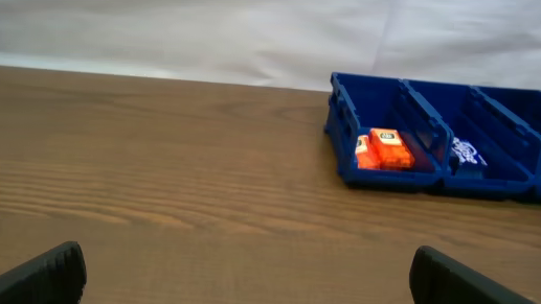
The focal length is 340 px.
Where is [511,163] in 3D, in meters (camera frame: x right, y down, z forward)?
(0.272, 0.013, 0.408)

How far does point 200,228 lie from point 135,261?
0.066m

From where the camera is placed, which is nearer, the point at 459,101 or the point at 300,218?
the point at 300,218

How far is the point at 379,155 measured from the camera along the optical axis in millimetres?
412

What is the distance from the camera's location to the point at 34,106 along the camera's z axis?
473 millimetres

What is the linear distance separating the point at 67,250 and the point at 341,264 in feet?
0.860

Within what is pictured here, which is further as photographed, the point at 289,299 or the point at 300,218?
the point at 300,218

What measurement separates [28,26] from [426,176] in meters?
0.661

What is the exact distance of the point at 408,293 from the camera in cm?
29.6

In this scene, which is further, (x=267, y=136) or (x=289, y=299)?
(x=267, y=136)

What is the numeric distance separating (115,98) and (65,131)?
0.366ft

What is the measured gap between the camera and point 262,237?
1.068ft

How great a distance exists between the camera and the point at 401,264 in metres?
0.320

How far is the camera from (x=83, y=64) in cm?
58.7

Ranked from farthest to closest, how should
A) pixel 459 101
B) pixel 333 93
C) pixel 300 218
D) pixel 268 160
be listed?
pixel 459 101, pixel 333 93, pixel 268 160, pixel 300 218

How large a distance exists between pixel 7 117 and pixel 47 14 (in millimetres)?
212

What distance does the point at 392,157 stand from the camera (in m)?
0.403

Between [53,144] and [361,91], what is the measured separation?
0.417 meters

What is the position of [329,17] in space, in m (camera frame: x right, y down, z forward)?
(0.094, -0.220, 0.554)

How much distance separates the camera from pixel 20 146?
0.391 m

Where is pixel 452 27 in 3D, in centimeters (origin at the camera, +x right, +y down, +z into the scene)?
(29.7, -20.4, 57.4)

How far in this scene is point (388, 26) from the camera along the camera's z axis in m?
0.567

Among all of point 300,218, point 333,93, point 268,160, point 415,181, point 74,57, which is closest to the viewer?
point 300,218
